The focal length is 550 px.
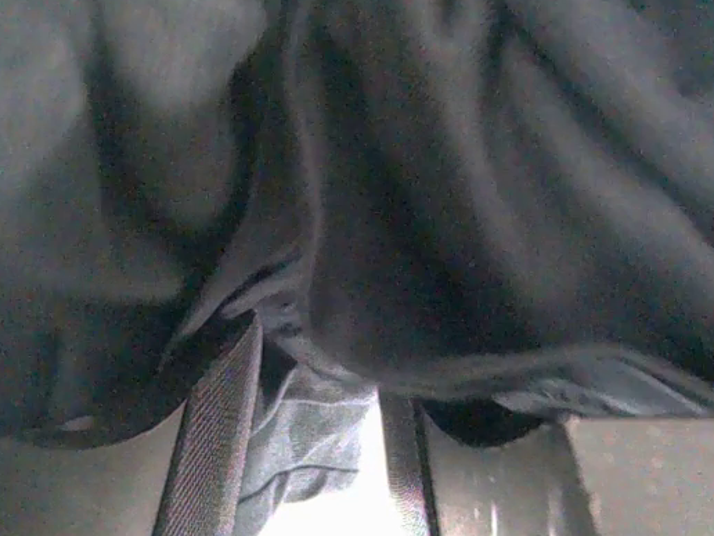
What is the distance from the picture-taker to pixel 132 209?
85mm

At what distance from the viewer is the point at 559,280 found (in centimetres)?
8.6

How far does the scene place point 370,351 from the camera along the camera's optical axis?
9.3cm

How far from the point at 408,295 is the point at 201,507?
1.90 inches

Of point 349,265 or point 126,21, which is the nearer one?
point 126,21

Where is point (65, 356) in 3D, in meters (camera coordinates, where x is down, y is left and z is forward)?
(0.015, 0.049, 0.089)

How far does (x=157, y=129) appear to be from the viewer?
0.08 m

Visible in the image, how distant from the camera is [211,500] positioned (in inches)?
3.67

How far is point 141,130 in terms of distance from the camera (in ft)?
0.26

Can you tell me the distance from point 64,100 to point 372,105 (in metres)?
0.05

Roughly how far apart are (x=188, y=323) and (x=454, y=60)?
0.06 metres

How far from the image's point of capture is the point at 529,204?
0.283 ft

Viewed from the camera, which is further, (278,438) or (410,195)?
(278,438)

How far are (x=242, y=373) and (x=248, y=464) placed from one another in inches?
1.68

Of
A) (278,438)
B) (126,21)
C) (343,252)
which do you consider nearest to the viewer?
(126,21)

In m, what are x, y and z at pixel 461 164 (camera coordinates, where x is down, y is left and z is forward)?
(-0.016, -0.016, 0.085)

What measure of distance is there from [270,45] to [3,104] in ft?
0.13

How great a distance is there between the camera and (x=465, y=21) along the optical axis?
0.271ft

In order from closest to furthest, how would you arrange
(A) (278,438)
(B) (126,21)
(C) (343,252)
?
(B) (126,21)
(C) (343,252)
(A) (278,438)

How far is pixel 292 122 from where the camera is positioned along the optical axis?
0.09m

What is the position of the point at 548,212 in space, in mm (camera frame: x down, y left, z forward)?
(-9, -30, 86)

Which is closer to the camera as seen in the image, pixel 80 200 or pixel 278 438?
pixel 80 200

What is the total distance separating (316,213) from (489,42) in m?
0.04
